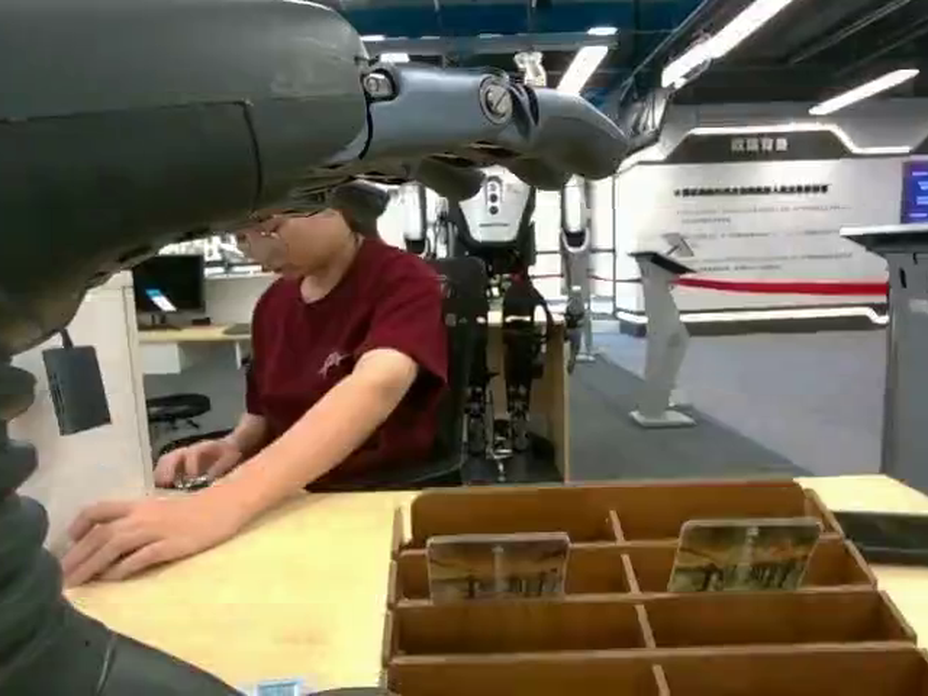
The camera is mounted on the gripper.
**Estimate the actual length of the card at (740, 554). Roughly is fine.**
5 centimeters

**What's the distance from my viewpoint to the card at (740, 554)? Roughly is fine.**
23 centimeters

